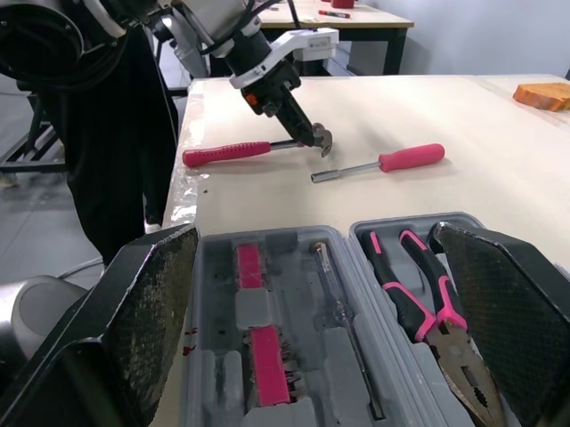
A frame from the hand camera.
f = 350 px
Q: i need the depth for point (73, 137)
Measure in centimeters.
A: 79.5 centimeters.
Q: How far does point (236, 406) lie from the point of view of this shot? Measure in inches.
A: 7.3 inches.
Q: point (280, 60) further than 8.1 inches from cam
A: Yes.
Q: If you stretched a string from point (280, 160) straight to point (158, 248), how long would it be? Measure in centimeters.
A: 35.0 centimeters.
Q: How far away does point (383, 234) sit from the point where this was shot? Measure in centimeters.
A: 28.7 centimeters.
